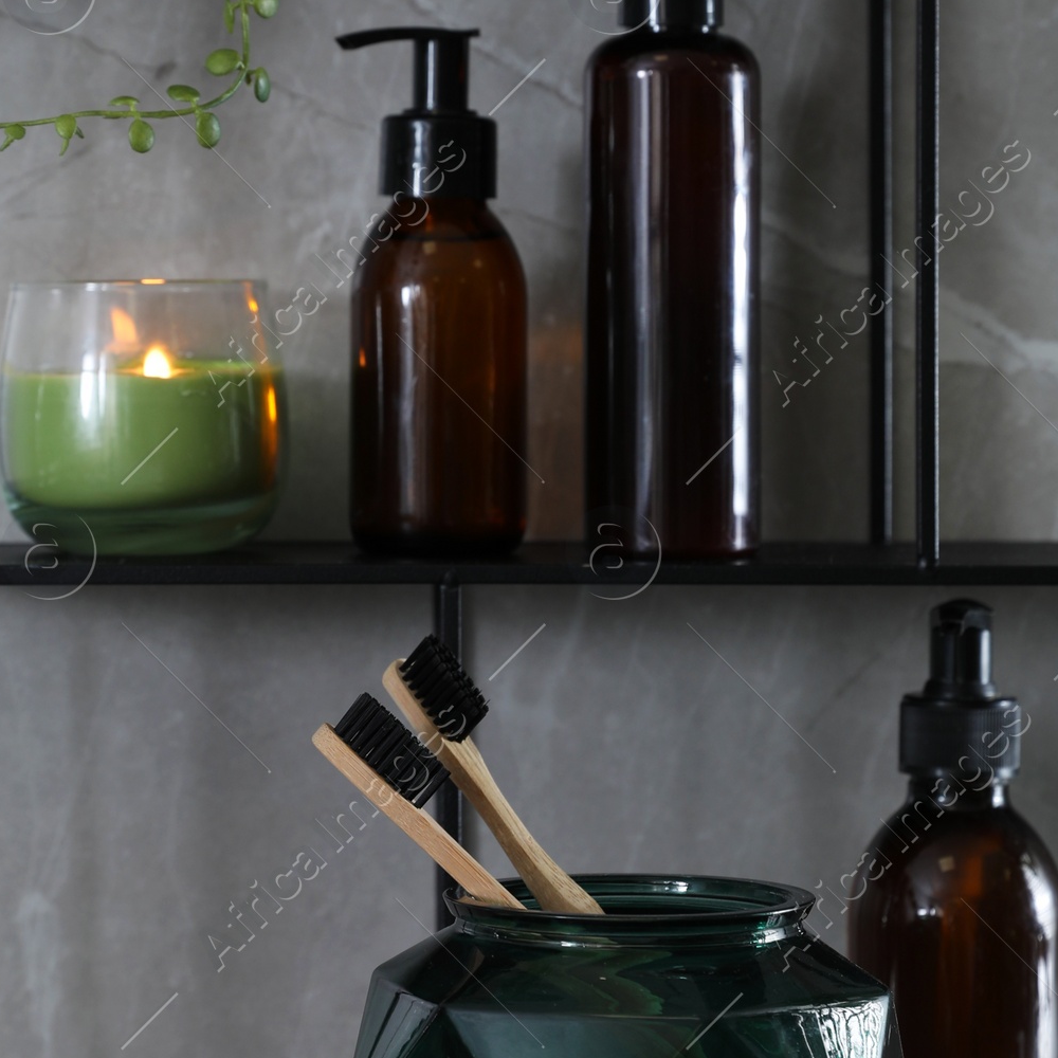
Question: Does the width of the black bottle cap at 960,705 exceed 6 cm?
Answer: Nope

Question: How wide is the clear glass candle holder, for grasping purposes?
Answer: ~9.1 cm

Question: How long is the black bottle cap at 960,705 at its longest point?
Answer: ~5.4 cm

